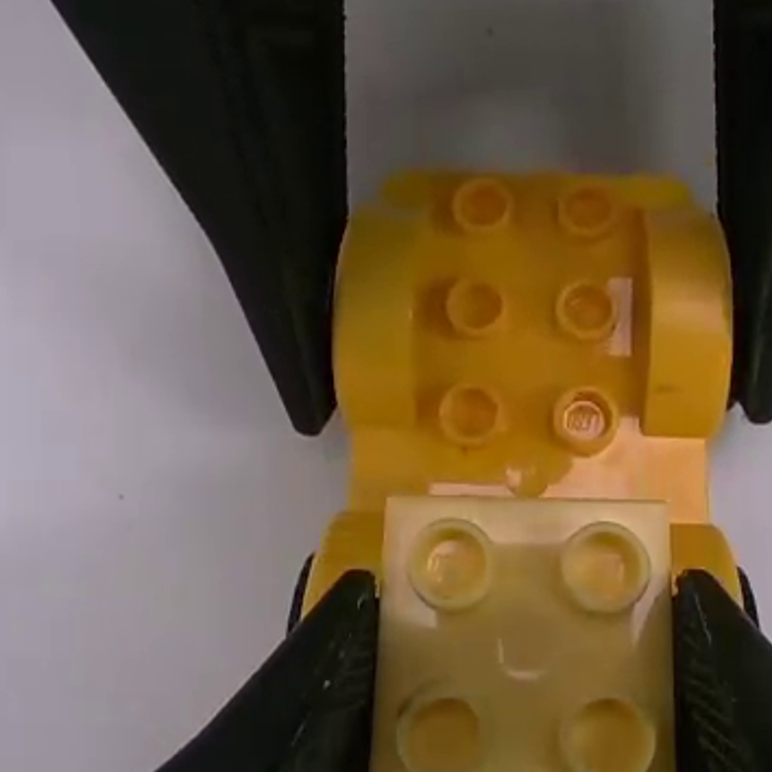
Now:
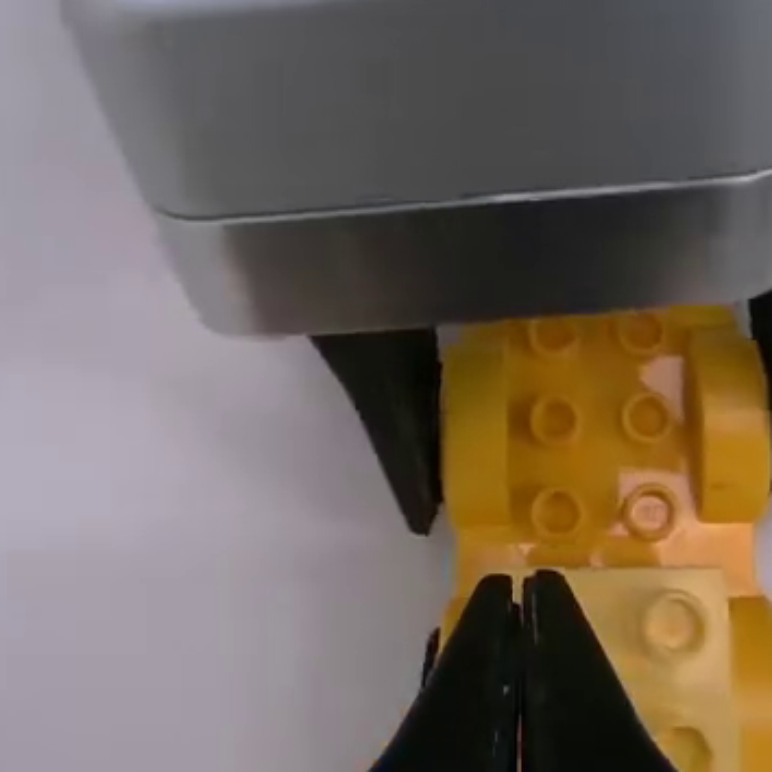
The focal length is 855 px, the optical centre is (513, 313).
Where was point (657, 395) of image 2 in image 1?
[600, 284]
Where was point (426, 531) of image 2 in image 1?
[316, 430]
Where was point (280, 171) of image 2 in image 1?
moved
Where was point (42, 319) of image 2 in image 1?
out of view
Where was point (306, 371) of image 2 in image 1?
[204, 250]
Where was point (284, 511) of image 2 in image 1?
[166, 404]
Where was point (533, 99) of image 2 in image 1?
out of view
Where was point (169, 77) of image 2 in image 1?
moved
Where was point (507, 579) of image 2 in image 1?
on the gripper
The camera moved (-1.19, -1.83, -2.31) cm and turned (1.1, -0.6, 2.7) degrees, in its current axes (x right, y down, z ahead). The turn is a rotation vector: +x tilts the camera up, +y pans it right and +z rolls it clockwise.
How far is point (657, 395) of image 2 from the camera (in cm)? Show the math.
Match in image 1: (600, 284)
Lens distortion: small
Corrected for the turn = (600, 284) rotated by (-1.1, 0.6, -2.7) degrees = (608, 296)
Parallax in y = 296 - 395 = -99 px
Pixels from centre = 296 - 313 = -17 px
Depth = (focal length * move down - pixels from centre * move ahead) / parallax = (855 * (-1.83) - (-17) * (-2.31)) / (-99) = (-1564.65 - 39.27) / (-99) = -1603.92 / (-99) = 16.2 cm
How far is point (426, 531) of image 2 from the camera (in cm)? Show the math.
Match in image 1: (316, 430)
Lens distortion: small
Corrected for the turn = (316, 430) rotated by (-1.1, 0.6, -2.7) degrees = (331, 455)
Parallax in x = 331 - 426 = -95 px
Pixels from centre = 331 - 513 = -182 px
Depth = (focal length * move right - pixels from centre * move ahead) / parallax = (855 * (-1.19) - (-182) * (-2.31)) / (-95) = (-1017.45 - 420.42) / (-95) = -1437.87 / (-95) = 15.1 cm
